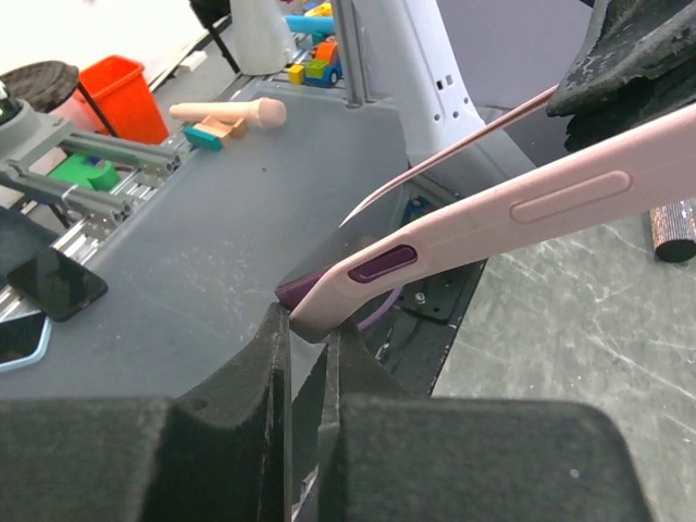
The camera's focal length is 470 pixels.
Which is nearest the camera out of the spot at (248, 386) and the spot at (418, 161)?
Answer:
spot at (248, 386)
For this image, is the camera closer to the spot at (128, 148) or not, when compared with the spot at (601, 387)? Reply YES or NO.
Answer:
NO
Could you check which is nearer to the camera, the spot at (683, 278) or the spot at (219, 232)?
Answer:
spot at (683, 278)
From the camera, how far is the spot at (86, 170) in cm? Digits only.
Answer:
79.3
